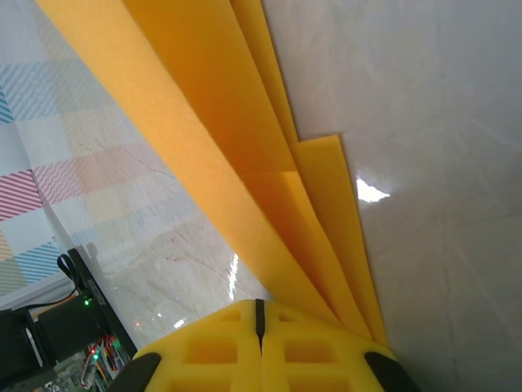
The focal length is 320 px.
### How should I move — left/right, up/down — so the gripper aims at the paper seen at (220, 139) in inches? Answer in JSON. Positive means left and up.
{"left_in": 0.4, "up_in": 2.0}

